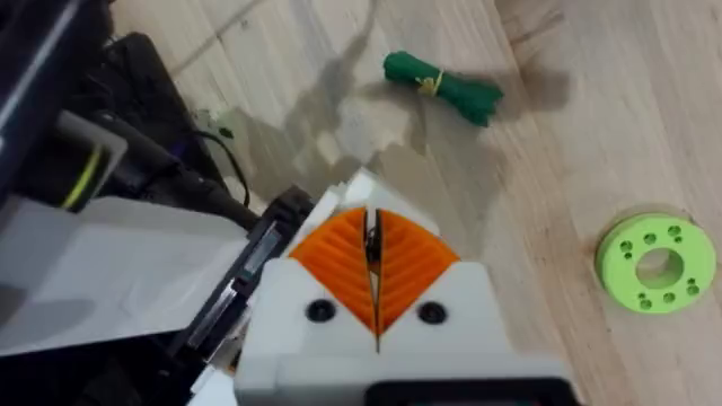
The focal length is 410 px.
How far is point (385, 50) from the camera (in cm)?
35.3
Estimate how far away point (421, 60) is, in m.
0.339
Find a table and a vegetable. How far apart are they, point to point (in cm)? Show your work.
Table: at (587, 125), depth ≈ 34.7 cm
Vegetable: at (442, 85), depth ≈ 33.4 cm
Gap across the image ≈ 12.8 cm
Depth gap = 34.7 − 33.4 = 1.3 cm
Straight-line distance = √(gap across the image² + depth gap²) = √(12.8² + 1.3²) = 12.9 cm
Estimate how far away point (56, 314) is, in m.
0.148
